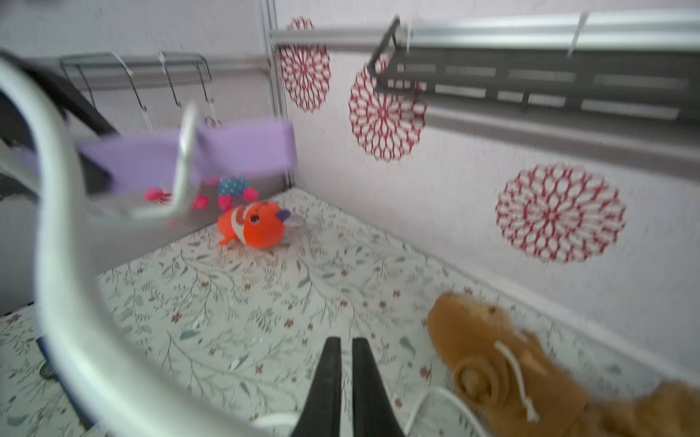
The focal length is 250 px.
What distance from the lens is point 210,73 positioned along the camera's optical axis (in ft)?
1.92

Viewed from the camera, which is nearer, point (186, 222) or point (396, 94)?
point (396, 94)

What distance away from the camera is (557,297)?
0.46 metres

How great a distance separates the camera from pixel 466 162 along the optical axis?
1.577ft

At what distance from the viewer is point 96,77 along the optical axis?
46.6cm

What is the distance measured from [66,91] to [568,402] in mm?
506

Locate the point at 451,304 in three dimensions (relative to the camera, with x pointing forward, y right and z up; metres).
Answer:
(0.366, 0.156, -0.126)

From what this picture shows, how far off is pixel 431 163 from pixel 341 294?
32.1 cm

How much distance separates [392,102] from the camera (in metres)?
0.54

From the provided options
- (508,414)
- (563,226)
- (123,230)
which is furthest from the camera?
(123,230)

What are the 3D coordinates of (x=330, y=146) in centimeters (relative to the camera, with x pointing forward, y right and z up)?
(71.1, -5.0, 18.3)

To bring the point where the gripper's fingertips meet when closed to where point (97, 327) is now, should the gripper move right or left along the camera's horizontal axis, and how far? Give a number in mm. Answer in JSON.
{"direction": "left", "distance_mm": 44}

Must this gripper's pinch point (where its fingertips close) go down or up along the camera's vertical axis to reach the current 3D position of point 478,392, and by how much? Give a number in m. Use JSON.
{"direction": "down", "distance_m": 0.132}

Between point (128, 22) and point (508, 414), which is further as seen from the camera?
point (128, 22)

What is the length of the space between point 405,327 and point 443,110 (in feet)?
1.26

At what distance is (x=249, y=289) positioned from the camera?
0.50m

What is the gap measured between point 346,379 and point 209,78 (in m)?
0.69

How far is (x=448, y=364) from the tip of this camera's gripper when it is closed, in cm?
32.1

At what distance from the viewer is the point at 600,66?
0.29 metres

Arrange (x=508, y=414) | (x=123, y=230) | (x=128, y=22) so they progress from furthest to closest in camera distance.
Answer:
1. (x=123, y=230)
2. (x=128, y=22)
3. (x=508, y=414)

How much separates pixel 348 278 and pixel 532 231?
0.36 meters

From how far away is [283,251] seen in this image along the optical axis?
59.3 centimetres

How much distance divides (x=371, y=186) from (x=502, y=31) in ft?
1.29

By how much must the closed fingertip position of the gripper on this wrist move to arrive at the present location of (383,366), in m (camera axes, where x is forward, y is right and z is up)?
(0.283, 0.055, -0.171)

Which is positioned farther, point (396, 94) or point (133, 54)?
point (133, 54)

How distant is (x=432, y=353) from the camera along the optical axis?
39.5cm

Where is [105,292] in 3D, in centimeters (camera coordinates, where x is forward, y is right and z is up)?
(49.0, -48.6, -14.7)
